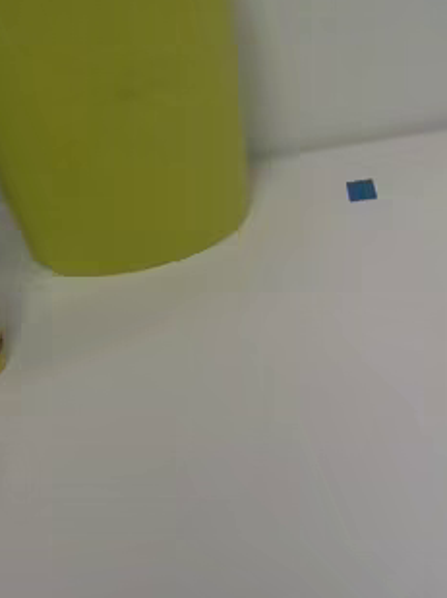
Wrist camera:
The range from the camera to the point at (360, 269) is four hundred twenty-five millimetres.
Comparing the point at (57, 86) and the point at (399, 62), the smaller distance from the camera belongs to the point at (57, 86).
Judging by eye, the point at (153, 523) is two hundred eighty-three millimetres from the camera.
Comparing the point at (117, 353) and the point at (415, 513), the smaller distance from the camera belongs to the point at (415, 513).
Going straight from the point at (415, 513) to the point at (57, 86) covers two hundred ninety millimetres.
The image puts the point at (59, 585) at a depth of two hundred sixty-six millimetres.
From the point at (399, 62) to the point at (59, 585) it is four hundred seventy-four millimetres.
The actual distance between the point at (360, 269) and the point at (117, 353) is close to one hundred forty-two millimetres.
